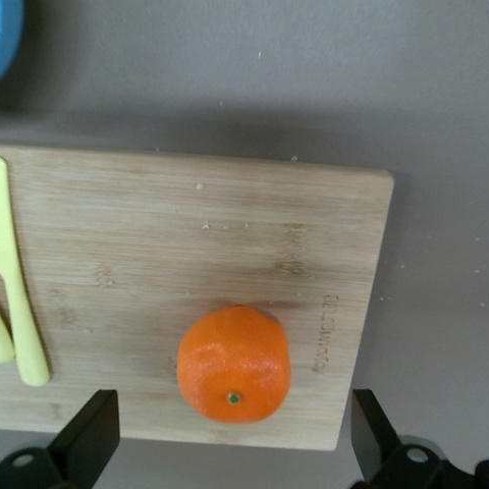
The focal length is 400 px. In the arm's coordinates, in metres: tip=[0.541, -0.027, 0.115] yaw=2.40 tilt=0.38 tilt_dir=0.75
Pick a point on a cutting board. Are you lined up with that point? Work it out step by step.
Cutting board: pixel (141, 243)
Where the gripper would land: (249, 270)
Offset right in the picture ≈ -0.069 m
Offset up in the picture ≈ 0.021 m
Picture right, in the arm's axes = (cos(yaw), sin(yaw)) = (cos(2.40), sin(2.40)) = (-0.737, 0.675)
Picture up, in the arm's axes = (-sin(yaw), cos(yaw)) = (-0.675, -0.737)
Move = offset right * picture right + offset up * picture up = -0.069 * (-0.737, 0.675) + 0.021 * (-0.675, -0.737) = (0.037, -0.062) m
New position = tip + move = (0.541, -0.027) + (0.037, -0.062) = (0.578, -0.089) m
Length of the move = sqrt(0.037^2 + (-0.062)^2) = 0.072 m
Lined up (within 0.02 m)? 0.072 >= 0.02, so no
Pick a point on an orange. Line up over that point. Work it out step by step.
Orange: pixel (233, 372)
Where the gripper would land: (249, 270)
Offset right in the picture ≈ -0.008 m
Offset up in the picture ≈ -0.036 m
Picture right, in the arm's axes = (cos(yaw), sin(yaw)) = (cos(2.40), sin(2.40)) = (-0.737, 0.675)
Picture up, in the arm's axes = (-sin(yaw), cos(yaw)) = (-0.675, -0.737)
Move = offset right * picture right + offset up * picture up = -0.008 * (-0.737, 0.675) + (-0.036) * (-0.675, -0.737) = (0.030, 0.021) m
New position = tip + move = (0.541, -0.027) + (0.030, 0.021) = (0.571, -0.006) m
Length of the move = sqrt(0.030^2 + 0.021^2) = 0.037 m
Lined up before the move (within 0.02 m)? 0.037 >= 0.02, so no
